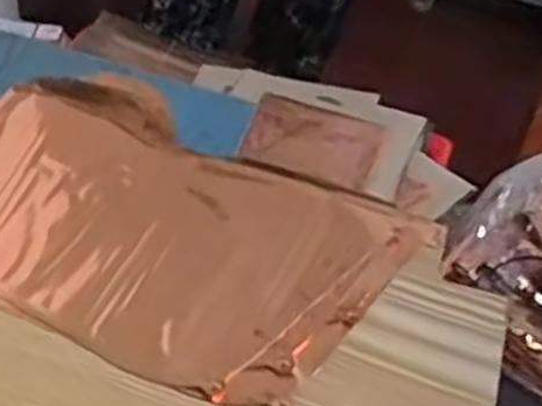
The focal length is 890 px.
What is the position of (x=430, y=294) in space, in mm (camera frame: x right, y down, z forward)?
(94, 54, 542)

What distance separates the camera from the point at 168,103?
633 millimetres

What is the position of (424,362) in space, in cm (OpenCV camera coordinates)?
(8.6, 9.0, 51.7)

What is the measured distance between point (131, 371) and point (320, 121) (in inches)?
17.76

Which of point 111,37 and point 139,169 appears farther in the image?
point 111,37

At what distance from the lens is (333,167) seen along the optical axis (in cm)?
83.5

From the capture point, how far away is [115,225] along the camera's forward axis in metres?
0.547

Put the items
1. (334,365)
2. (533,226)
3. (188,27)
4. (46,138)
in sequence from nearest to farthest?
(334,365)
(46,138)
(533,226)
(188,27)

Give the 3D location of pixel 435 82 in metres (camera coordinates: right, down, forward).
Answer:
(0.266, -0.197, 1.480)

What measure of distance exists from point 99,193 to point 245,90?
0.375 metres

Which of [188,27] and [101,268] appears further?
[188,27]

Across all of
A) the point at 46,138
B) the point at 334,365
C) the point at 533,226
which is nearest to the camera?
the point at 334,365

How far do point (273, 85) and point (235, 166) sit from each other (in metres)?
0.341

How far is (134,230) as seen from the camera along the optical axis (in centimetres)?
54.6

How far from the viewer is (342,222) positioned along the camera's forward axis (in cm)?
57.3

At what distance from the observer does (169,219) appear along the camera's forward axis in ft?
1.800

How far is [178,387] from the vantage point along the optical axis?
48.5cm

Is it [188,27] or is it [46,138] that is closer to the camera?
[46,138]

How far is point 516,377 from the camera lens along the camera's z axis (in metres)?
0.884

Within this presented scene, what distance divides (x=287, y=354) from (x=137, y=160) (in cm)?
17.1

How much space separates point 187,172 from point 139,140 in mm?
51

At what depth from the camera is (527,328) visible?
35.43 inches

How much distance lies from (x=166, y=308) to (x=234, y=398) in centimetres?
6.7
